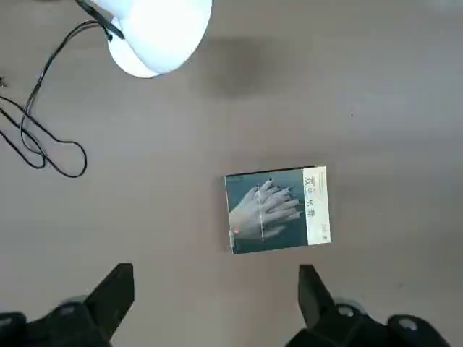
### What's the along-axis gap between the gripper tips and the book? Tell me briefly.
Close to 0.419 m.

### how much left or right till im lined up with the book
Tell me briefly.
It's 0.096 m right.

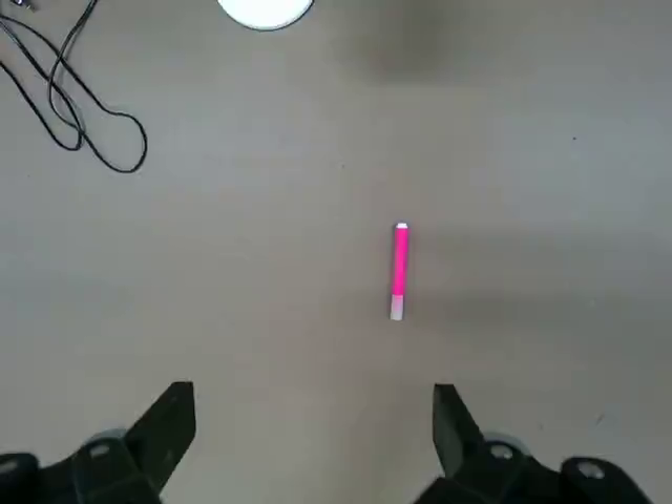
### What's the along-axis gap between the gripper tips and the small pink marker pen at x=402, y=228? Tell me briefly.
Close to 0.385 m.

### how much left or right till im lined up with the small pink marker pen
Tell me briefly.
It's 0.086 m right.

